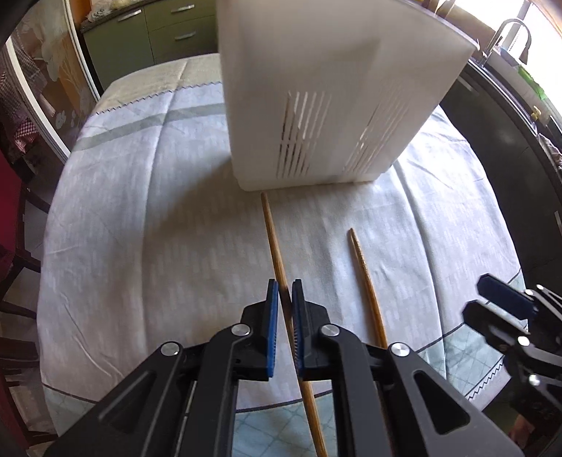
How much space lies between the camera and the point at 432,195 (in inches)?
8.03

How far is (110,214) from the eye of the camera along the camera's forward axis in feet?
0.529

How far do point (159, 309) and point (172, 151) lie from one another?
0.474 ft

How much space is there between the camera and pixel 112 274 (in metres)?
0.142

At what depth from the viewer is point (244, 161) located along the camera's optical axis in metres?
0.143

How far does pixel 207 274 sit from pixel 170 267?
0.097ft

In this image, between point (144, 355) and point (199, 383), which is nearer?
point (199, 383)

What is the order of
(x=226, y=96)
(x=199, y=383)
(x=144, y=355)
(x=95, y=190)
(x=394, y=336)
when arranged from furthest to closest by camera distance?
(x=95, y=190), (x=394, y=336), (x=144, y=355), (x=226, y=96), (x=199, y=383)

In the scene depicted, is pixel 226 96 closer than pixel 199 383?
No

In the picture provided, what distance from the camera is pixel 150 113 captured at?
8.48 inches

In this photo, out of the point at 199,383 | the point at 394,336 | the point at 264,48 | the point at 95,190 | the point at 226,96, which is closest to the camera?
the point at 199,383

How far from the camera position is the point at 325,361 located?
0.224 feet

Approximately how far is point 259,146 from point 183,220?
0.085 metres

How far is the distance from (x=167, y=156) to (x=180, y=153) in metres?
0.014

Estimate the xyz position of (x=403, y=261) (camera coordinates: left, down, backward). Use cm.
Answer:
(-10.5, 2.8, -17.1)

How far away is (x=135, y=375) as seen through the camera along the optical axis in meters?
0.050

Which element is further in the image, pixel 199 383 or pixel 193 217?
pixel 193 217

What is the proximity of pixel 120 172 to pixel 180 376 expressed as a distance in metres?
0.204

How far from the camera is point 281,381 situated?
0.127m

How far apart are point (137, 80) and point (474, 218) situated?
1.717 feet

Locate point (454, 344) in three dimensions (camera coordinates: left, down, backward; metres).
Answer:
(-0.161, 0.108, -0.142)

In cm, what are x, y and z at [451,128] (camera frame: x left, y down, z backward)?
(-28.9, -17.1, -27.4)

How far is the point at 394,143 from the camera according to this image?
0.469ft
